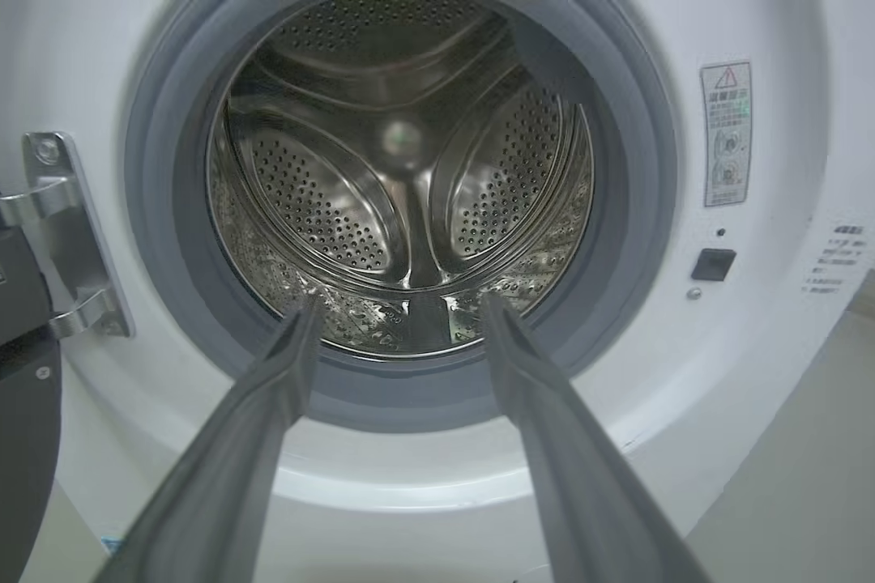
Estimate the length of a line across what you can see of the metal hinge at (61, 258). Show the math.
Physical size ≈ 12.1 cm
Edges: (23, 138), (84, 329)
Size in the image = √((84 − 23)² + (329 − 138)²) = 201 px
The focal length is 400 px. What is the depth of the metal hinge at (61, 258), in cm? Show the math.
Distance from the camera = focal length × physical size / size in the image = 400 × 12.1 / 201 = 24.1 cm
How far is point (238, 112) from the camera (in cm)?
59.2
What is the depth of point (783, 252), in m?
0.24
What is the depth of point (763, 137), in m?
0.22
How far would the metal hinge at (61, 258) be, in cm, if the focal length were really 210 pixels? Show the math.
Distance from the camera = focal length × physical size / size in the image = 210 × 12.1 / 201 = 12.6 cm
